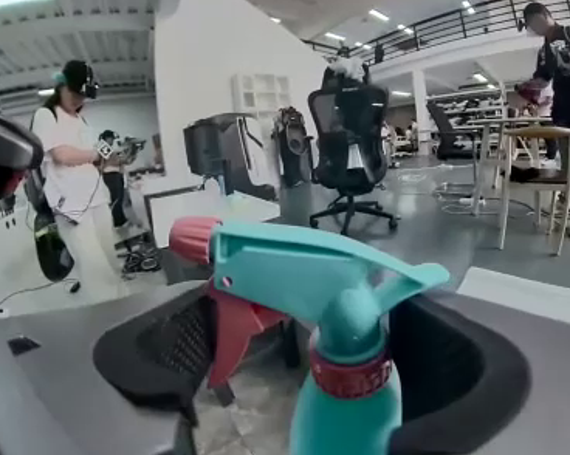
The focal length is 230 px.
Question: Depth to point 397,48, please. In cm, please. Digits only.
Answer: 545.8

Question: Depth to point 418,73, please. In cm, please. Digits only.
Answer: 479.6

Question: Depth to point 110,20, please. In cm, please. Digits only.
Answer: 191.3

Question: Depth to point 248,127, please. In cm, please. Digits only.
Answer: 249.5

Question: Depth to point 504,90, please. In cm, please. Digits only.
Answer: 349.2

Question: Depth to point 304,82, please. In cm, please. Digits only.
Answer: 398.0

